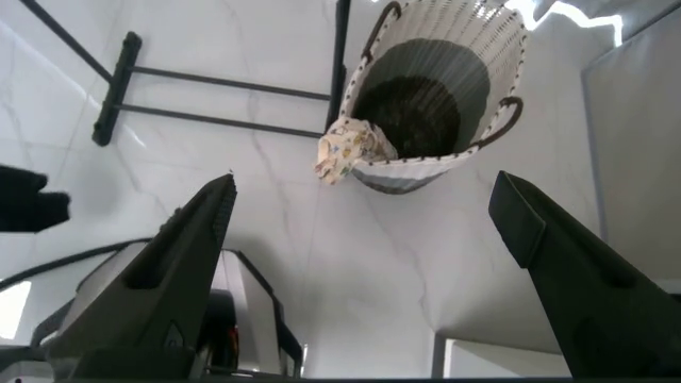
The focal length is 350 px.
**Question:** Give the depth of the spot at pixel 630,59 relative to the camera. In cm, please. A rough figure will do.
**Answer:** 113 centimetres

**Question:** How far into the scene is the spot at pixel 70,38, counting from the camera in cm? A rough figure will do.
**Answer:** 90 centimetres

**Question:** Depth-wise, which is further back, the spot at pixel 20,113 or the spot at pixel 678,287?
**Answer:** The spot at pixel 20,113

